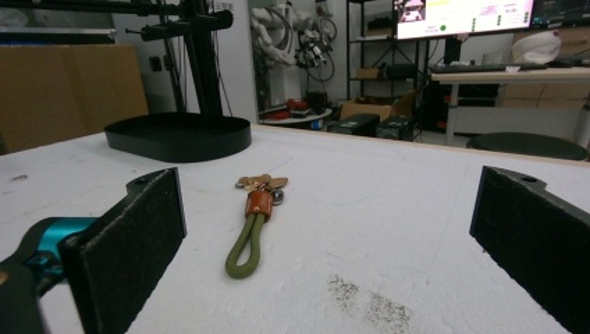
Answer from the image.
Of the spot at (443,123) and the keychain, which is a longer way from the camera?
The spot at (443,123).

